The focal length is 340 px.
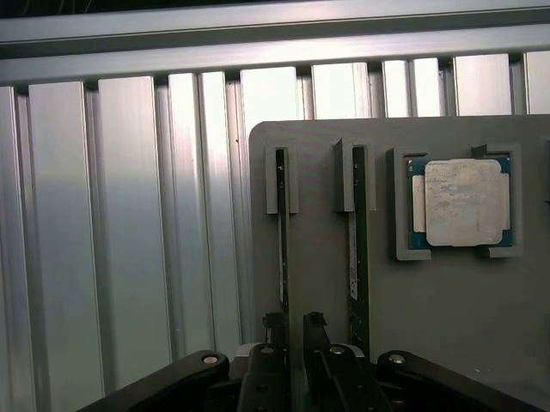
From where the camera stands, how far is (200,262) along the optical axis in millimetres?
189

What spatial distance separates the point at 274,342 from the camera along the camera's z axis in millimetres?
111

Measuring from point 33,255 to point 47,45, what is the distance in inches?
4.71

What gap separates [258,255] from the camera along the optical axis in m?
0.181

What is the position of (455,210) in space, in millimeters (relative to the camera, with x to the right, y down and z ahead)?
(90, 0, 166)

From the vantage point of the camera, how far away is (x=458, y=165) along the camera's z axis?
0.543 feet

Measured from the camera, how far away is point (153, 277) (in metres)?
0.189

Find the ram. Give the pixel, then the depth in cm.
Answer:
(282, 249), 16.8 cm

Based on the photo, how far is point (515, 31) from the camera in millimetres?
189

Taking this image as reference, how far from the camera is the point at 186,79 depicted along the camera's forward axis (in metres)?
0.190

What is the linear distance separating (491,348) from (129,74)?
25.1 cm

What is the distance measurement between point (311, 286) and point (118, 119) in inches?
5.60

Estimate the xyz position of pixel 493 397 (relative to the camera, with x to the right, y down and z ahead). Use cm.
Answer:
(5.3, 4.5, 8.0)

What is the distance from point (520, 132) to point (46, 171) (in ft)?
0.864

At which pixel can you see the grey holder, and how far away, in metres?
(447, 325), 0.179 metres

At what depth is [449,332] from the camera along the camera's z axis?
0.179m
